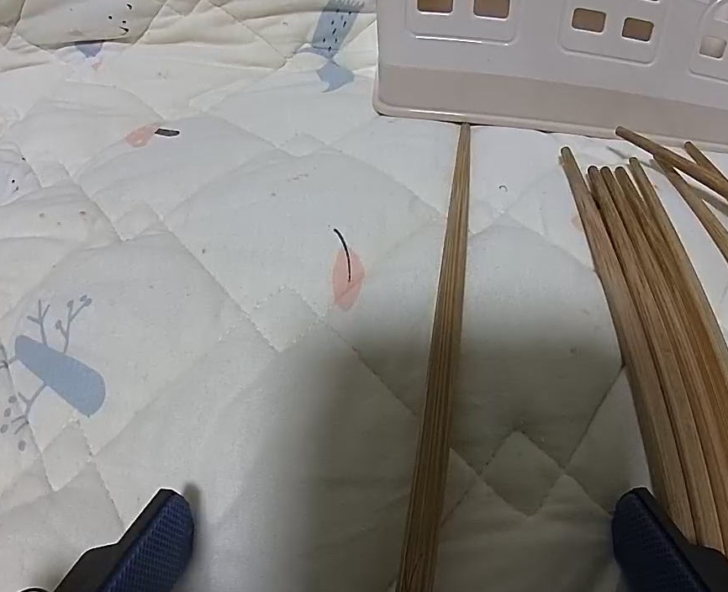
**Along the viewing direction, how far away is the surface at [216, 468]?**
About 11.6 centimeters

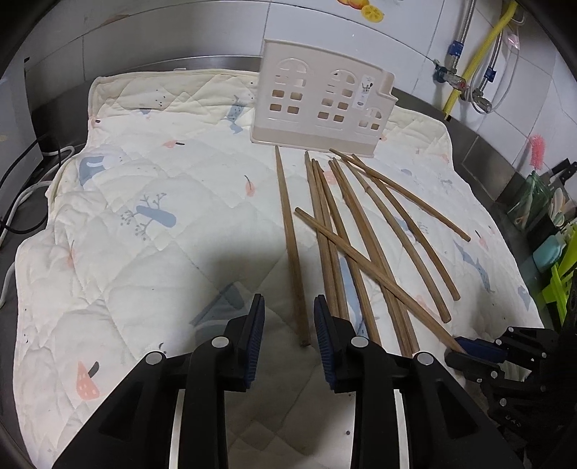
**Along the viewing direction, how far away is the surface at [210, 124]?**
About 28.5 centimeters

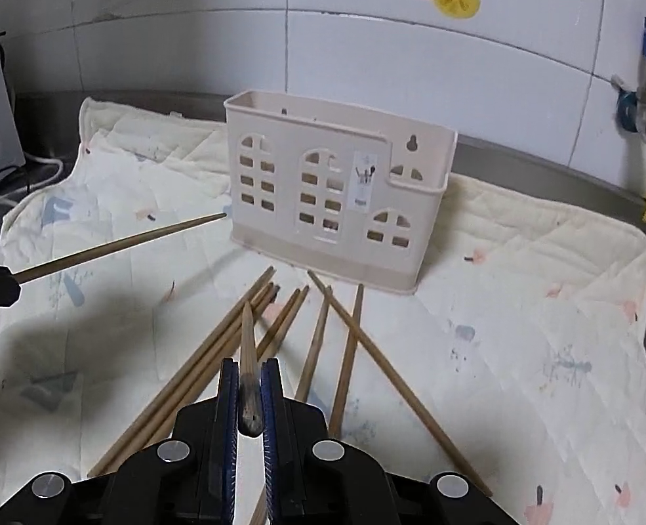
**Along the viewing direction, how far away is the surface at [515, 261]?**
About 40.1 centimeters

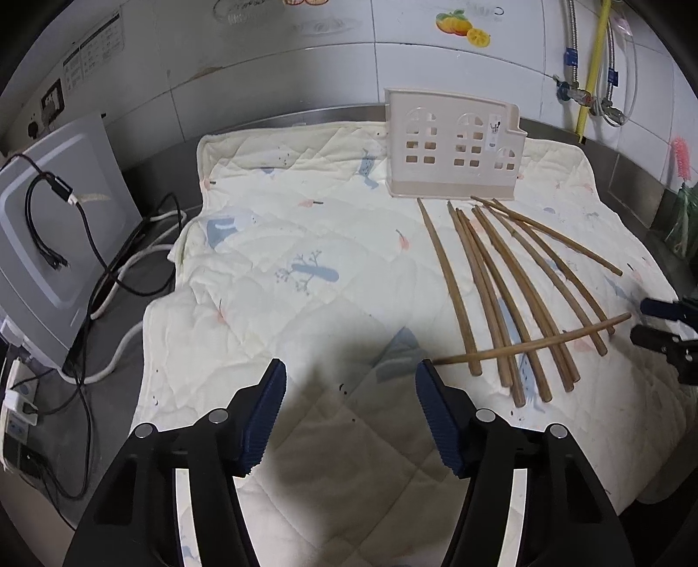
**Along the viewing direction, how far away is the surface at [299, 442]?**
About 14.3 centimeters

